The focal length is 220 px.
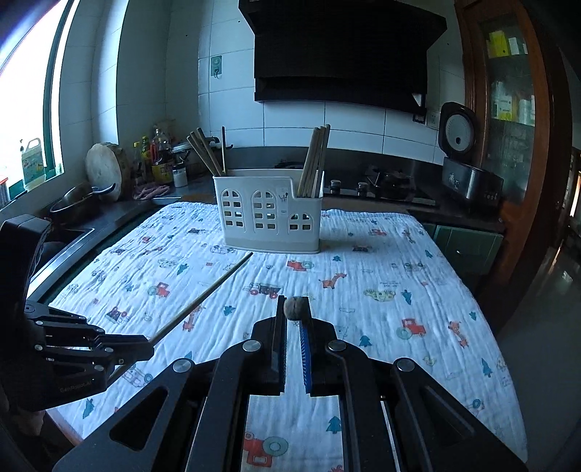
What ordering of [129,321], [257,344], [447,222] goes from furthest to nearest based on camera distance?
[447,222] > [129,321] > [257,344]

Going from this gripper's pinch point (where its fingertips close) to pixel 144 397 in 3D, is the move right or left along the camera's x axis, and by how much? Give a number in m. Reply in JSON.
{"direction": "left", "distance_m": 0.047}

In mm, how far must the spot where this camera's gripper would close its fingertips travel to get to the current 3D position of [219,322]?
179

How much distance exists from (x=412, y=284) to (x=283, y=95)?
1.056 metres

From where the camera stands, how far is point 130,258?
1.272ft

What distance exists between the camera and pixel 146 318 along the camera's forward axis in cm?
26.2

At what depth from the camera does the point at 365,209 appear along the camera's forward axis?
2.042 ft

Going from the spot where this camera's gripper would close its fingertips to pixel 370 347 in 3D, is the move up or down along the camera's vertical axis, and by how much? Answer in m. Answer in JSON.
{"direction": "down", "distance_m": 0.082}

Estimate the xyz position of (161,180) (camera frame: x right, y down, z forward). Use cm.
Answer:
(-61.1, -31.7, 90.4)

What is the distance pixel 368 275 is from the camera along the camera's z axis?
0.352 m

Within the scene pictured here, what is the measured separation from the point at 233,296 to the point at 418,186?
3.438ft

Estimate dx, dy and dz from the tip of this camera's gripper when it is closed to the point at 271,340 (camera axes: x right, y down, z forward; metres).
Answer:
(-0.009, 0.002, -0.043)

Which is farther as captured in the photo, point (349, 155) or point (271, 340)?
point (349, 155)

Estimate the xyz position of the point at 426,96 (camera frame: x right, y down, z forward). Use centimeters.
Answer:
(75.2, -82.5, 84.3)

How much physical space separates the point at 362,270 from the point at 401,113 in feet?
3.478

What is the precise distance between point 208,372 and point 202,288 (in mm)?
273

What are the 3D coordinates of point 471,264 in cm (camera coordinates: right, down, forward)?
(76.9, 7.4, 71.5)

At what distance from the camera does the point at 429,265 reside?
1.242 feet

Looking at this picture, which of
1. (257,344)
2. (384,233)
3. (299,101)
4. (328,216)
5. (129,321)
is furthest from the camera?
(299,101)

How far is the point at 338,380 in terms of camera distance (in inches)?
2.63

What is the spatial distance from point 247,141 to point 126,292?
108.1 cm

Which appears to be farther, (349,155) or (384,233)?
(349,155)

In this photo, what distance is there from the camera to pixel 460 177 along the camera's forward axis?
0.726 metres

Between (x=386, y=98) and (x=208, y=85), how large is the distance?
0.979 m

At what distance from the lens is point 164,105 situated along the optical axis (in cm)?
103.4

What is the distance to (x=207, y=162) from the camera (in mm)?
345
